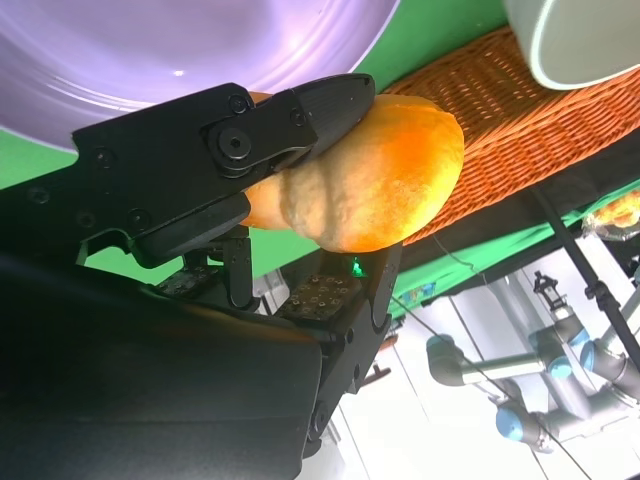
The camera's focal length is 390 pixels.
closer to camera: the point at column 109, row 68 or the point at column 487, row 103? the point at column 109, row 68
In this picture, how far from the camera is the point at column 171, row 226? Report lengths in mm. 74 mm
Nearer to camera: the point at column 472, row 130, or the point at column 349, row 434? the point at column 472, row 130
